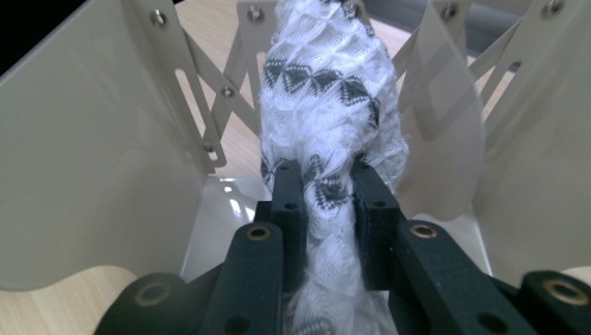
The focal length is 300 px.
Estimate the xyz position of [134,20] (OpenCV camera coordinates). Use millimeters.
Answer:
(-86, -79, 161)

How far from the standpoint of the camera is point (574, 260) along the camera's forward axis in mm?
160

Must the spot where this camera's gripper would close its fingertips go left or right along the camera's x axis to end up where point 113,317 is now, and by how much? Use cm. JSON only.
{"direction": "left", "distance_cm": 4.0}

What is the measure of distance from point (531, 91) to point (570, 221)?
0.082m

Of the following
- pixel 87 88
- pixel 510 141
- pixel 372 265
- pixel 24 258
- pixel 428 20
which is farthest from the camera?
pixel 510 141

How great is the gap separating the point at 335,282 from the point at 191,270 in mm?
184

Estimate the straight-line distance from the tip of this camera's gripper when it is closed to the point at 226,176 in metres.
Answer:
0.186

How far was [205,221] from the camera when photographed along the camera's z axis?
257mm

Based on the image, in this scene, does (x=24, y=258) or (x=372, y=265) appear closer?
(x=372, y=265)

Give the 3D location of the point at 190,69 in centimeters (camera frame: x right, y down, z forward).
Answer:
(-6.5, -6.1, 18.7)

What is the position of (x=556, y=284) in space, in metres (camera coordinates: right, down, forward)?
(0.051, 0.022, 0.058)

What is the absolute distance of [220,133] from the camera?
24.5 cm

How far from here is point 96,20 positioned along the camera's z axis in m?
0.137

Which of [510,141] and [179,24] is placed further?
[510,141]

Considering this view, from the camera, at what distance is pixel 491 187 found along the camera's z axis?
23.6cm

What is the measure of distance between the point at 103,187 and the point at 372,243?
5.38 inches

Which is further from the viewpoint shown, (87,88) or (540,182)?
(540,182)

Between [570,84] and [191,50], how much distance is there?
0.218 m

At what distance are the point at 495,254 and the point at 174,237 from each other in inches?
9.48

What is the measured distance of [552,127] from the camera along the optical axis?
0.180 metres

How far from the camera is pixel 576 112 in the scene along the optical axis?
16.6cm

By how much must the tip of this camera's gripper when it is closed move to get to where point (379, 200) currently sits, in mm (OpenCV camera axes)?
(14, 0, -32)

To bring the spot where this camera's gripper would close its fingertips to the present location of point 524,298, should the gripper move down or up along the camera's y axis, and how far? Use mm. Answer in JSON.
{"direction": "down", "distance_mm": 17}

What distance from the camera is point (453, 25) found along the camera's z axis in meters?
0.164

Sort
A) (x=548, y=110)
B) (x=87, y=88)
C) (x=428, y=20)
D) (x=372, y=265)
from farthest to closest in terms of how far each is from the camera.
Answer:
(x=548, y=110)
(x=428, y=20)
(x=87, y=88)
(x=372, y=265)

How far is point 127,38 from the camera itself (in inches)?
6.23

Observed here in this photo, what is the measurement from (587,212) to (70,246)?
0.251 metres
